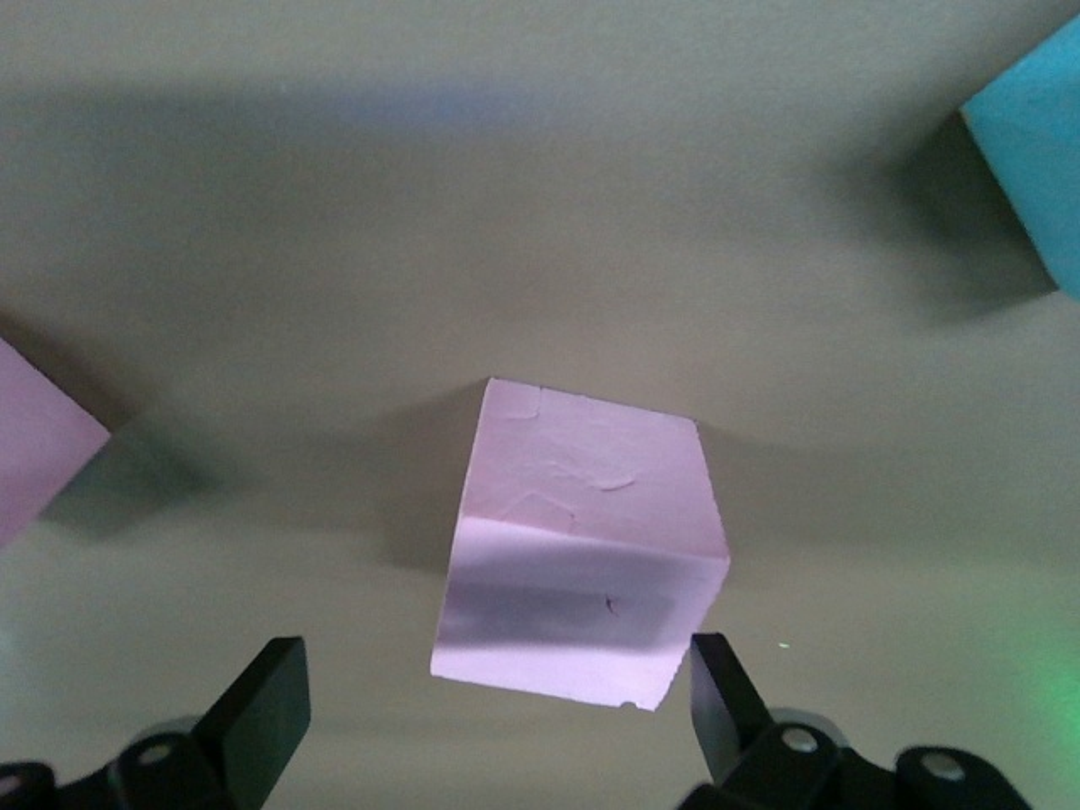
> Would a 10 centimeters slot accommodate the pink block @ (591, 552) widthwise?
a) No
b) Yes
b
